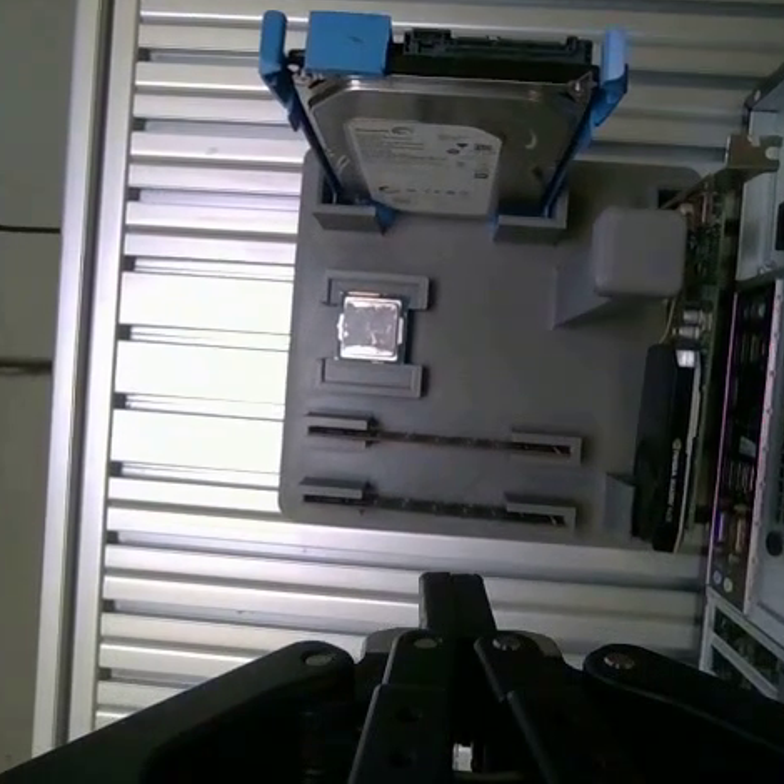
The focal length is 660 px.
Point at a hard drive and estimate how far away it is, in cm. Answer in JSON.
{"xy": [444, 124], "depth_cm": 23.7}
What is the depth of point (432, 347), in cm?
35.7
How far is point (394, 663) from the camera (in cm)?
10.3
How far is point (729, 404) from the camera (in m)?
0.340
